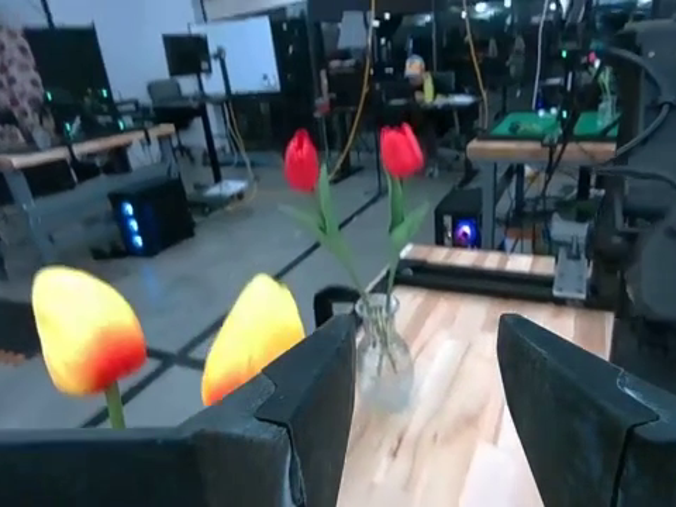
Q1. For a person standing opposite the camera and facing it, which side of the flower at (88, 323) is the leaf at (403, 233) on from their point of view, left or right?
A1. left

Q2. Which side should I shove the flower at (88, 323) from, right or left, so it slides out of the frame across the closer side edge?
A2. right

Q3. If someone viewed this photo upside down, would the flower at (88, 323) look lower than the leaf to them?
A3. no

